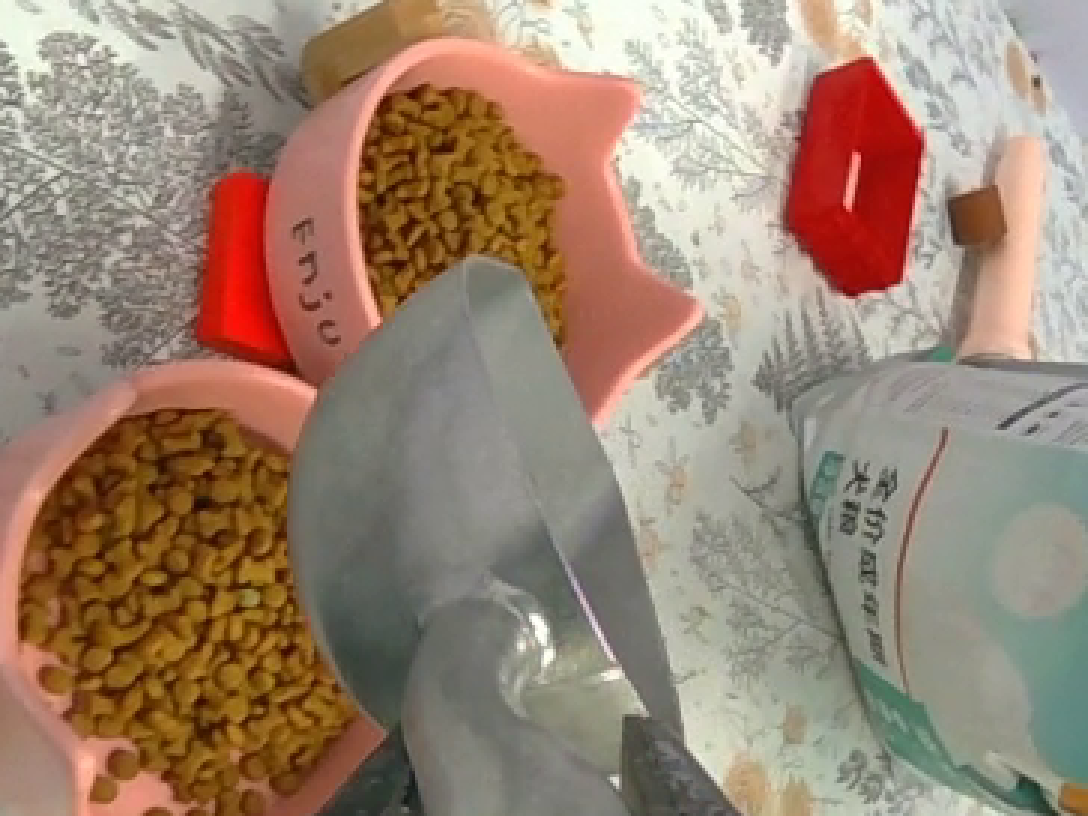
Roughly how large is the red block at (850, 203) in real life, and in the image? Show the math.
Real size ≈ 11.4 cm
Edges: (837, 289), (873, 65)
Apparent size = √((873 - 837)² + (289 - 65)²) = 227 px
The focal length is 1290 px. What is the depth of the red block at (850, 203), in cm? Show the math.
Distance = focal length · real size / apparent size = 1290 · 11.4 / 227 = 64.8 cm
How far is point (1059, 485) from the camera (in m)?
0.474
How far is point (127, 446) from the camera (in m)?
0.309
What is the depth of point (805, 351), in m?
0.631
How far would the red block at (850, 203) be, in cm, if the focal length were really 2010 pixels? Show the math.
Distance = focal length · real size / apparent size = 2010 · 11.4 / 227 = 100.9 cm
